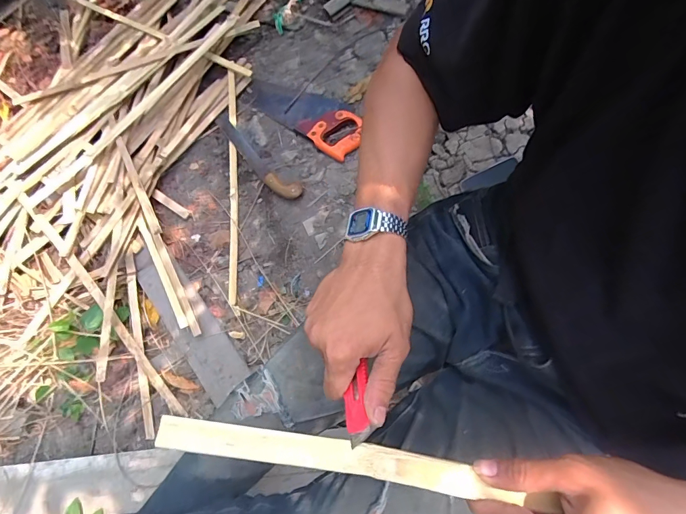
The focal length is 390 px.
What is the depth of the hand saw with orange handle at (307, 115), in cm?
95.0
